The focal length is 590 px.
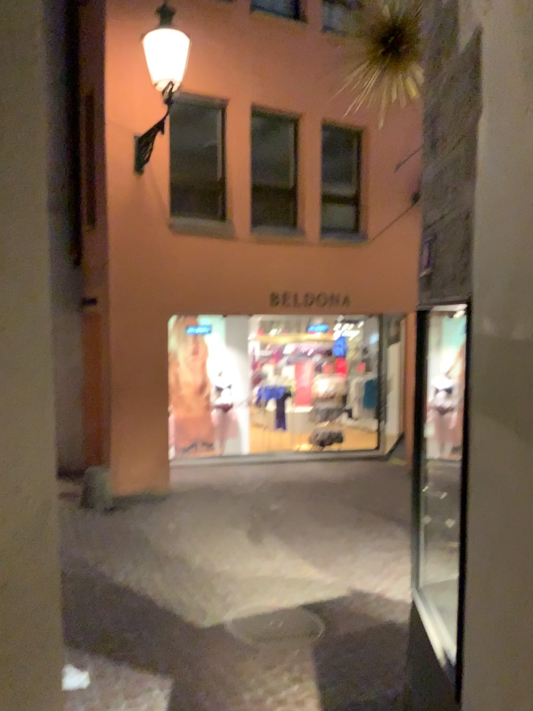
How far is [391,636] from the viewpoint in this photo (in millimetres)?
4031

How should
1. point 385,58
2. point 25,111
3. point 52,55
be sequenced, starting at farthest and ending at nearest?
point 385,58 → point 52,55 → point 25,111

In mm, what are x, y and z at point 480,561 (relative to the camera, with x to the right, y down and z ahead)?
(659, 654, 1817)

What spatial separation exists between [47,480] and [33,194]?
798mm

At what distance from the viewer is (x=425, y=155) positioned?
2574 millimetres

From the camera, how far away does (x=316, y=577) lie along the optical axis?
16.2 ft

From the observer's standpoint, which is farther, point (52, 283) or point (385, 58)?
point (385, 58)

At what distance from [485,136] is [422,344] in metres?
1.30

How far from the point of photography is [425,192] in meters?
2.61

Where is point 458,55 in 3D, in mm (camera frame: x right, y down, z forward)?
(699, -1059, 2148)

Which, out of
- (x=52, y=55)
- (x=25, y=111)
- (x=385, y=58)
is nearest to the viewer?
(x=25, y=111)

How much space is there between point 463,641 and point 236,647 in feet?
7.48

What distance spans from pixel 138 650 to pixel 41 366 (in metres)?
2.76

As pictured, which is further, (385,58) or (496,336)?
(385,58)

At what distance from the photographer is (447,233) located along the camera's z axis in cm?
245

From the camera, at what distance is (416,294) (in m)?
2.71

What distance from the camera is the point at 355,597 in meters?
4.63

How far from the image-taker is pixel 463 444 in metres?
1.97

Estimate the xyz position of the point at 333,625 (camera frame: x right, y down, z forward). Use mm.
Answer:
(478, 1954, 4176)

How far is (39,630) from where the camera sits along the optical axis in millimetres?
1656

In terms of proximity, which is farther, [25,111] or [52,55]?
[52,55]

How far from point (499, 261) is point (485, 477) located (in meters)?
0.66

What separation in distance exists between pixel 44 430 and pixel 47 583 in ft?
1.49
